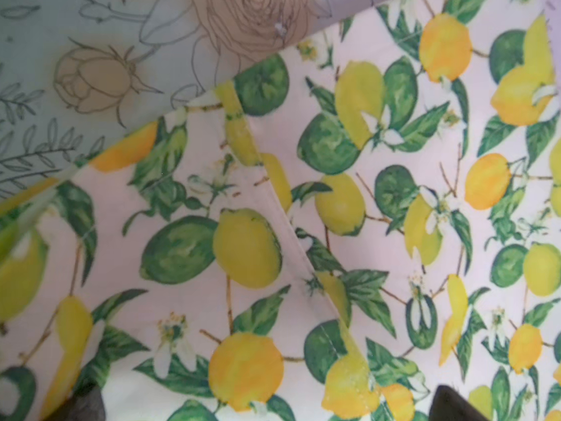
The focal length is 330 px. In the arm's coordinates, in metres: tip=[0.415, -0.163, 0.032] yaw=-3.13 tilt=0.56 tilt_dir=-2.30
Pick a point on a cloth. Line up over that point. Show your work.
Cloth: at (317, 250)
Where the gripper would land: (241, 369)
Offset right in the picture ≈ 0.029 m
Offset up in the picture ≈ 0.036 m
Picture right, in the arm's axes = (cos(yaw), sin(yaw)) = (cos(-3.13), sin(-3.13)) = (-1.000, -0.012)
Picture up, in the arm's axes = (-sin(yaw), cos(yaw)) = (0.012, -1.000)
Move = offset right × picture right + offset up × picture up = 0.029 × (-1.000, -0.012) + 0.036 × (0.012, -1.000) = (-0.029, -0.036) m
Target = tip + move = (0.415, -0.163) + (-0.029, -0.036) = (0.386, -0.199) m
Distance to move = √((-0.029)² + (-0.036)²) = 0.046 m
Already lined up (within 0.02 m)? 0.046 ≥ 0.02, so no
